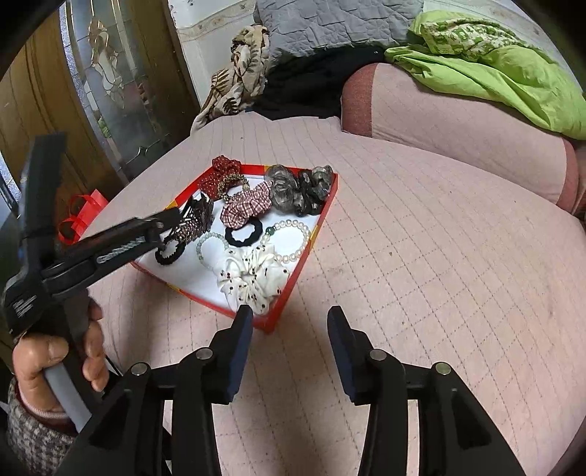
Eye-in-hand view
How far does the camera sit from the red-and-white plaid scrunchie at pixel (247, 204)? 29.5 cm.
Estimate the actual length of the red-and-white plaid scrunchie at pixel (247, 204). 8.1 cm.
